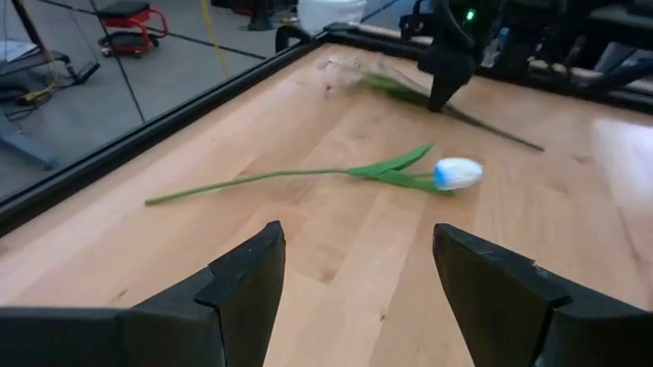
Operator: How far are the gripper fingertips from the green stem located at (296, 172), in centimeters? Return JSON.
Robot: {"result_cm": 25.3}
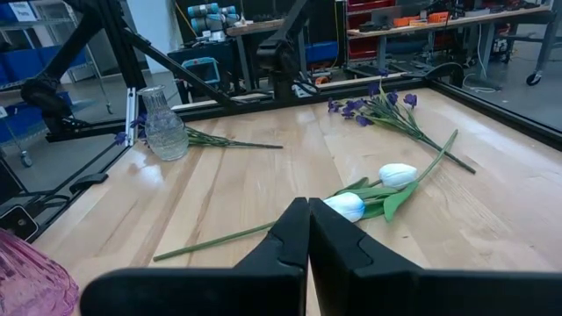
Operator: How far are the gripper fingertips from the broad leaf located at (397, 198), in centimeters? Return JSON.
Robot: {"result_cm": 23.8}
